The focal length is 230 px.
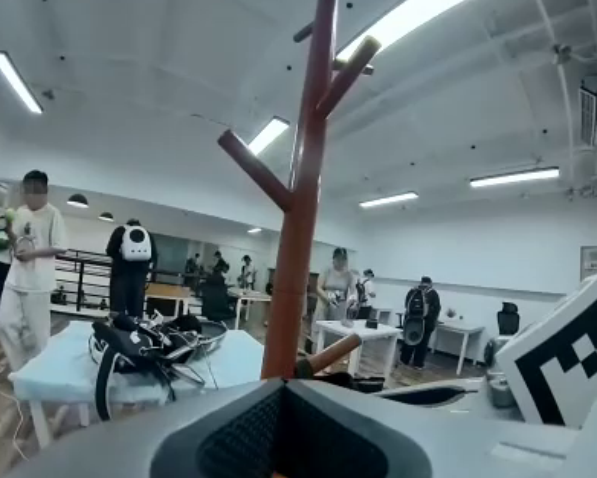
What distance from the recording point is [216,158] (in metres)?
4.393

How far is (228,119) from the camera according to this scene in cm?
350.3

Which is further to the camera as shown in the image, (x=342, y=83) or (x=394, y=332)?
(x=394, y=332)

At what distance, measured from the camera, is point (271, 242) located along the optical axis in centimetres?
555.9

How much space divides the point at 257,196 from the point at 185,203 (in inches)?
59.09

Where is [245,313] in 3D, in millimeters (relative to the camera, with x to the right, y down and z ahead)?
(-1154, 1608, 4703)

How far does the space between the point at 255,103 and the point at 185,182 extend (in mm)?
1956

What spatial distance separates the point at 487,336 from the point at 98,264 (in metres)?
6.899

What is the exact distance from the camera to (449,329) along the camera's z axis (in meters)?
3.377

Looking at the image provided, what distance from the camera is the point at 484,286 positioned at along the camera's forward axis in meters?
3.581

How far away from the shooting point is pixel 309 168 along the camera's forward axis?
0.725 feet

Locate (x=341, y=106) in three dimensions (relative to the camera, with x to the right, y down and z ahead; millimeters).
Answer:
(586, -1817, 2966)

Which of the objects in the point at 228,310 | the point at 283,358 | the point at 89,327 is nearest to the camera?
the point at 283,358

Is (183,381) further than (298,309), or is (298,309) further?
(183,381)

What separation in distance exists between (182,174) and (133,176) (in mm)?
888

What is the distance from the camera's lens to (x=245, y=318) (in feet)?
15.265

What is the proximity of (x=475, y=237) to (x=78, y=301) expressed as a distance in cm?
726.2

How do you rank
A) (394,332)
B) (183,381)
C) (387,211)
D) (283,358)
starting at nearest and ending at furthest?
(283,358) → (183,381) → (394,332) → (387,211)

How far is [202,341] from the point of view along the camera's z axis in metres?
0.940

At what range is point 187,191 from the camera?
4.042 meters

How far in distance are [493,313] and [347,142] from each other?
3.958 meters

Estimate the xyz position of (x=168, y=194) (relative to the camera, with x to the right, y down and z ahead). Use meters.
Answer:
(-2.331, -0.851, 3.837)

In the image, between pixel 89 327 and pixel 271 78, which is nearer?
pixel 89 327
